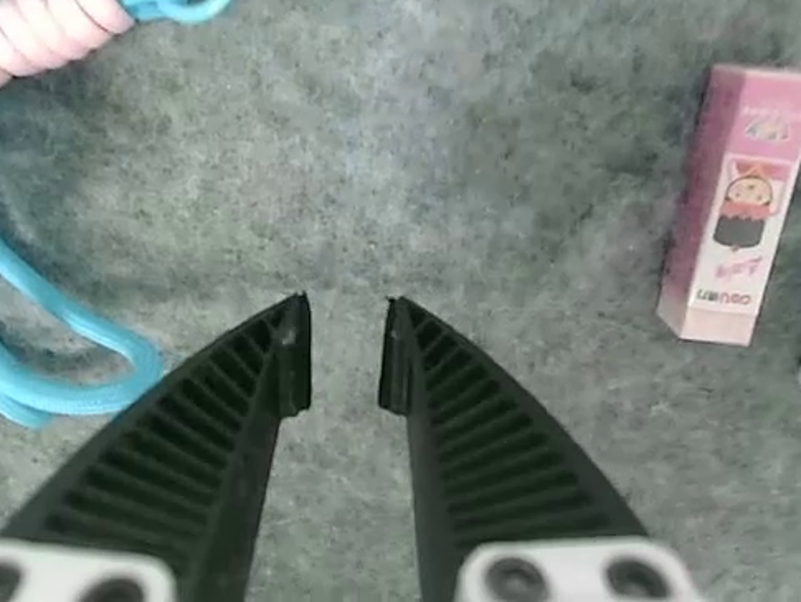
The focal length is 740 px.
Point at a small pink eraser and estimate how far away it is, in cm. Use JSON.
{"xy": [755, 114], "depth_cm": 15.3}
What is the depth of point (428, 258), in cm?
17.2
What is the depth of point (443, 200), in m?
0.169
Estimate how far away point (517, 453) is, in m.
0.095
